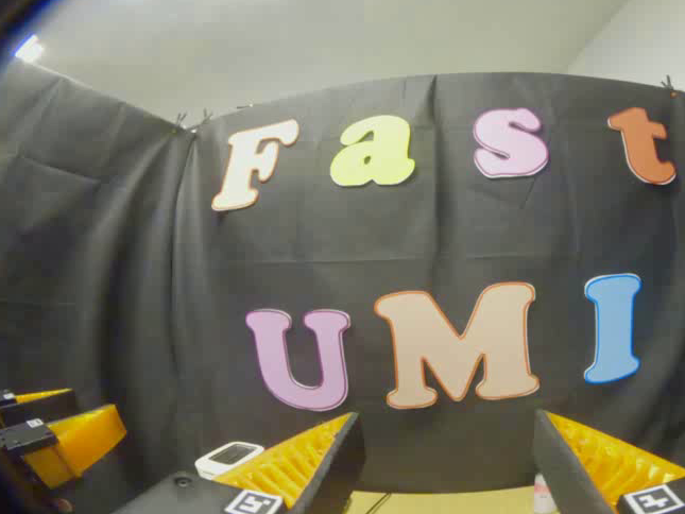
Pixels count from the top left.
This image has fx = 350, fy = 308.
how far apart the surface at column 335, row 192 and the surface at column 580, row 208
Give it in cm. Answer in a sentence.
The segment joining the surface at column 335, row 192 and the surface at column 580, row 208 has a length of 62.6 cm.
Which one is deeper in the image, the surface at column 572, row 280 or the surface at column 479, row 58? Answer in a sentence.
In this photo, of the surface at column 479, row 58 and the surface at column 572, row 280, the more distant one is the surface at column 479, row 58.
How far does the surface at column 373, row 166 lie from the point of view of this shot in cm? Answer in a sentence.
The image puts the surface at column 373, row 166 at a depth of 86.7 cm.
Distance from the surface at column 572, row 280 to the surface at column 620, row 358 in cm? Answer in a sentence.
The 3D distance between the surface at column 620, row 358 and the surface at column 572, row 280 comes to 26.9 cm.
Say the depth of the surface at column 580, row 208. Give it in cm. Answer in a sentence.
The distance between the lens and the surface at column 580, row 208 is 67.4 cm.
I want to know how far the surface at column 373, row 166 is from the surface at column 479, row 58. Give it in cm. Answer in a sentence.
A straight line from the surface at column 373, row 166 to the surface at column 479, row 58 would be 170.4 cm long.
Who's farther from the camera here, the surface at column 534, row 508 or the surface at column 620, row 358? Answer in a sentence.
Looking at the surface at column 534, row 508 and the surface at column 620, row 358, the one further back is the surface at column 620, row 358.
